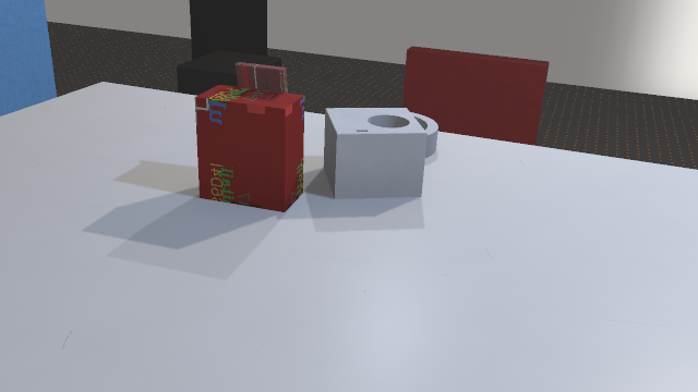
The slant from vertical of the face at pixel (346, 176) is 0°.
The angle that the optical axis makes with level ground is 24°.
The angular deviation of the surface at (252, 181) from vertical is 0°.
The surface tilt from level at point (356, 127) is 1°.
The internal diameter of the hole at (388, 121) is 0.04 m.
